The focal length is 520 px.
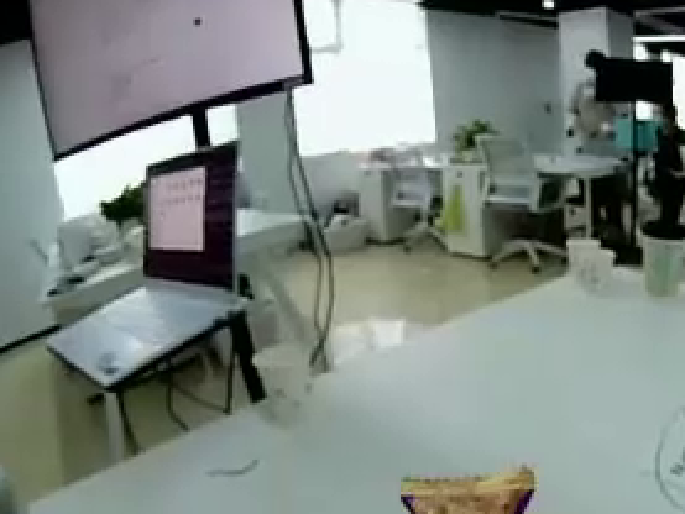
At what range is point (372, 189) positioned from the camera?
4792 mm

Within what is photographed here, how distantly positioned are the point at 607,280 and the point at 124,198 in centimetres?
235.4

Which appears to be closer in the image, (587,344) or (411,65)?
(587,344)

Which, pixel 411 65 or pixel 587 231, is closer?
pixel 587 231

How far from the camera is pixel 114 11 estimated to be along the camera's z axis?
71.7 centimetres

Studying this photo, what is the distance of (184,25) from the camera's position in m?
0.676

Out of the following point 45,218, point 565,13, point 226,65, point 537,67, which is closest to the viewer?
point 226,65

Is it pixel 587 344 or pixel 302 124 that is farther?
pixel 302 124

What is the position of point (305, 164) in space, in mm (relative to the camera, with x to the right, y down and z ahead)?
(-373, -884, 4957)

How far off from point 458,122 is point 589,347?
209.29 inches

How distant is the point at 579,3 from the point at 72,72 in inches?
237.16

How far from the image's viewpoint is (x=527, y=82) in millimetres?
5956

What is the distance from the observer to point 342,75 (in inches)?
199.89

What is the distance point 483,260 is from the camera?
3.903 m

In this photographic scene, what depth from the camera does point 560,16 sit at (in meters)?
5.439

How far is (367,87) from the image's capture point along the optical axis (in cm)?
519.9

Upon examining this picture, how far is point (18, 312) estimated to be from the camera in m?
3.681

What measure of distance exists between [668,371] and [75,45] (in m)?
1.067

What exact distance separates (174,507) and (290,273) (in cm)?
380.5

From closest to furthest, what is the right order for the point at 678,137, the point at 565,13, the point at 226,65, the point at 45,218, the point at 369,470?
1. the point at 369,470
2. the point at 226,65
3. the point at 678,137
4. the point at 45,218
5. the point at 565,13

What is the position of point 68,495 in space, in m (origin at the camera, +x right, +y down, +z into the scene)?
(-0.359, 0.266, 0.538)

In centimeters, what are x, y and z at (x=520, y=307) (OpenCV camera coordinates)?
(31.1, 8.6, 87.9)

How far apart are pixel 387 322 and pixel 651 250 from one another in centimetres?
225.3
